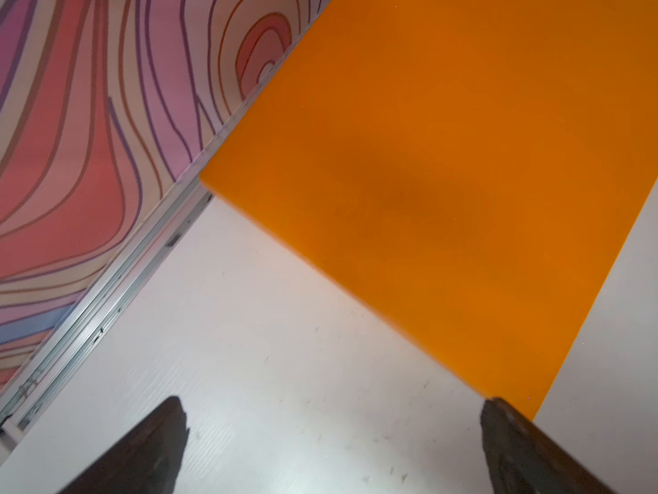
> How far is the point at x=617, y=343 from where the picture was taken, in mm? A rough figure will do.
296
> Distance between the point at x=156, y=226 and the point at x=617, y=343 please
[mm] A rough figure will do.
496
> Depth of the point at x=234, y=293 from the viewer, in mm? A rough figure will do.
304
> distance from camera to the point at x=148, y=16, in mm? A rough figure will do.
226
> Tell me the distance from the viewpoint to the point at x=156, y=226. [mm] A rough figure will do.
345
